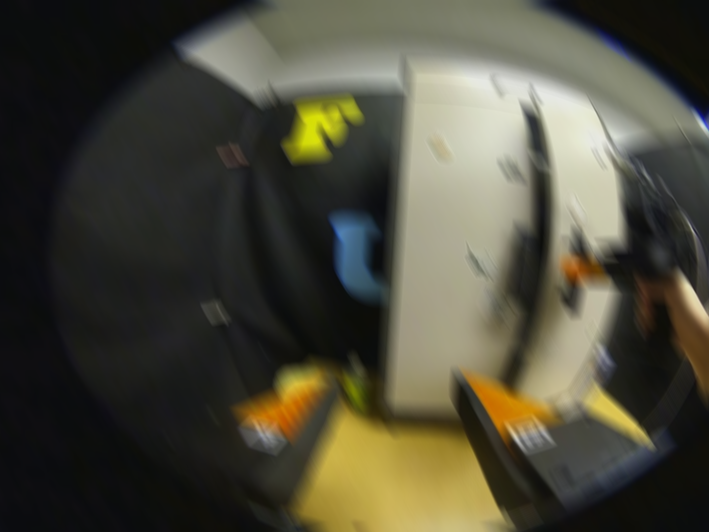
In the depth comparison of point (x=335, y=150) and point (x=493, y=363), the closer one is point (x=493, y=363).
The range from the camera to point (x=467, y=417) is 9 cm.
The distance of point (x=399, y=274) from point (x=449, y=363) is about 23 cm.
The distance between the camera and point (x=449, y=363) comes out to 41 cm.
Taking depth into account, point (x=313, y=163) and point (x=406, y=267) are 66 cm apart.
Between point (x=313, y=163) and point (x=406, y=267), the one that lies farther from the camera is point (x=313, y=163).
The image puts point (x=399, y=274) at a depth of 41 cm.
